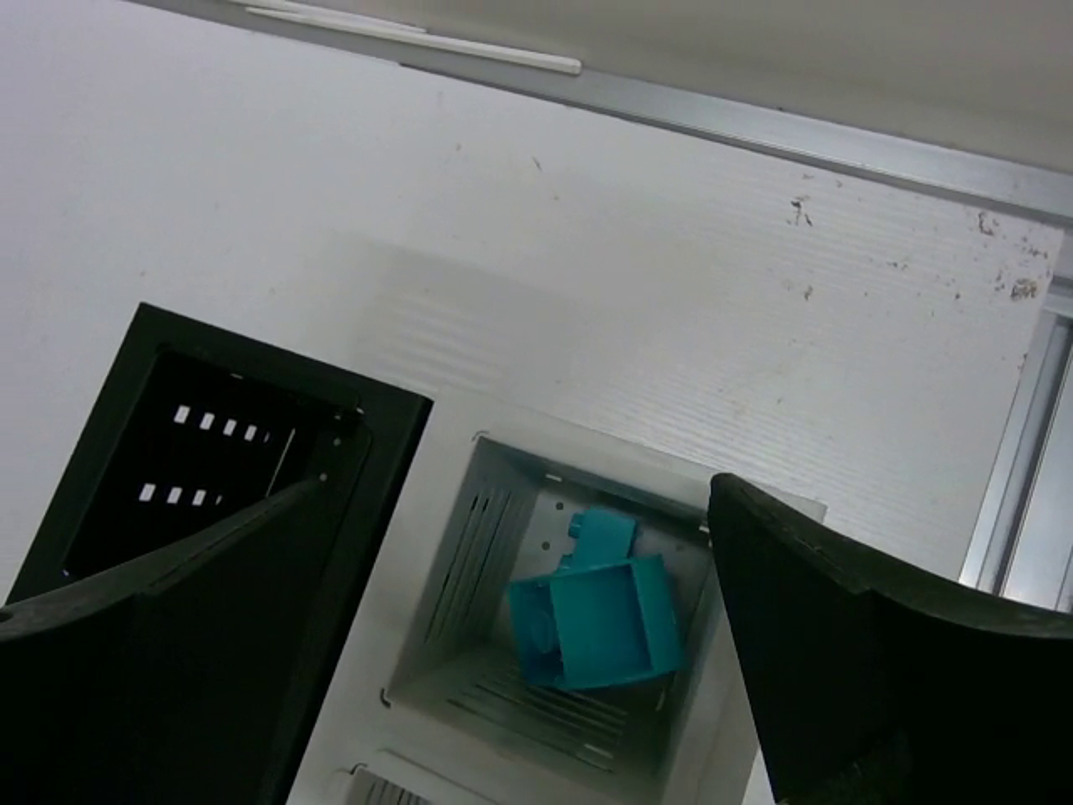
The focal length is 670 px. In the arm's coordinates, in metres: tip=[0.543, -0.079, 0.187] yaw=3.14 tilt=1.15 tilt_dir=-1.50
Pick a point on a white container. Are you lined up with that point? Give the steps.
White container: at (430, 711)
Going straight down, the gripper lands at: (573, 530)
Error right in the picture: about -0.030 m
Error up in the picture: about -0.052 m
Picture right, in the arm's axes = (cos(yaw), sin(yaw)) = (cos(3.14), sin(3.14)) = (-1.000, 0.002)
Picture up, in the arm's axes = (-sin(yaw), cos(yaw)) = (-0.002, -1.000)
Move = error right * picture right + error up * picture up = -0.030 * (-1.000, 0.002) + (-0.052) * (-0.002, -1.000) = (0.030, 0.052) m
New position = tip + move = (0.543, -0.079) + (0.030, 0.052) = (0.573, -0.027) m
Length of the move = sqrt(0.030^2 + 0.052^2) = 0.060 m
Lined up (within 0.02 m)? 0.060 >= 0.02, so no
